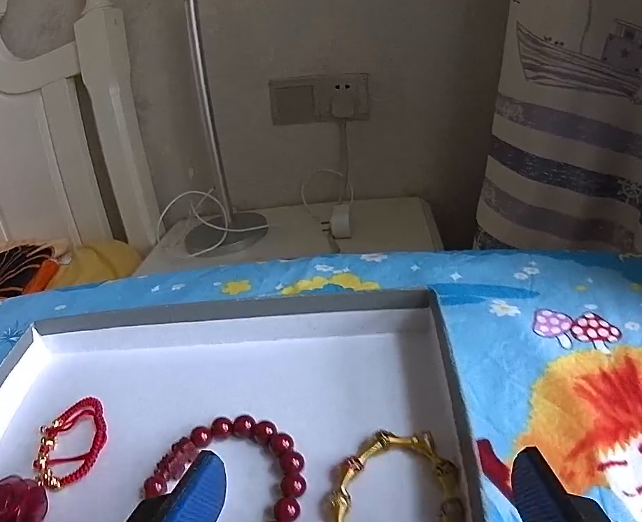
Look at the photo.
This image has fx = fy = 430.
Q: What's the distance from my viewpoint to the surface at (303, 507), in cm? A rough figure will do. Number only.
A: 16
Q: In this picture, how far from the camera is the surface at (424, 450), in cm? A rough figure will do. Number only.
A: 17
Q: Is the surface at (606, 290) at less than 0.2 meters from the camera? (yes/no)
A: No
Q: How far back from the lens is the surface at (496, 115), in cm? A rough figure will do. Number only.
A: 53
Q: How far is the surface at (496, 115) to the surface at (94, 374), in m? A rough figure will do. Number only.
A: 0.55
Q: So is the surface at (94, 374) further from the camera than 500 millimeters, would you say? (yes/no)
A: No
